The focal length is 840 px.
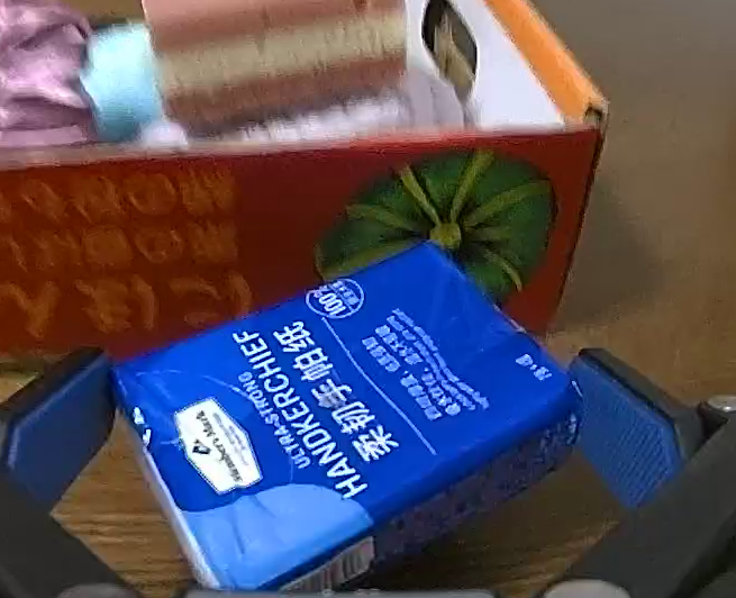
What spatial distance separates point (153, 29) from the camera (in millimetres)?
203

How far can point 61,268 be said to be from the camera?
7.43 inches

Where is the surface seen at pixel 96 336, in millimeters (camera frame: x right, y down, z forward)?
(-69, 11, 207)

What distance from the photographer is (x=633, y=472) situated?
0.419 ft

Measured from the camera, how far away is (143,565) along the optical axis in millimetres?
177

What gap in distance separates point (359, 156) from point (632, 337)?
0.351 feet

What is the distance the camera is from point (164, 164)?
17.3cm

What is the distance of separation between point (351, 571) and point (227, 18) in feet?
0.470

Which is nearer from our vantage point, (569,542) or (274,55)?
(569,542)

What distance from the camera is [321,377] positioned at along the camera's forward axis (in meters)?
0.148

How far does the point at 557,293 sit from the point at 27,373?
0.145 m

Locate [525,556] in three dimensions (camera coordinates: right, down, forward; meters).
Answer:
(0.035, 0.060, 0.184)

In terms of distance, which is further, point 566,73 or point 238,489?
point 566,73

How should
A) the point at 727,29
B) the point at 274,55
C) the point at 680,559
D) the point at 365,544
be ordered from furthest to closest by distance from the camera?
the point at 727,29
the point at 274,55
the point at 365,544
the point at 680,559

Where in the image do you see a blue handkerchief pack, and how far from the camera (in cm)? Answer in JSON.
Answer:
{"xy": [351, 416], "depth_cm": 14.1}

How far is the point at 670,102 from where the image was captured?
345 mm

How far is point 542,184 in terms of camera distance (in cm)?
19.7

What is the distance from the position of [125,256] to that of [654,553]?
147 millimetres
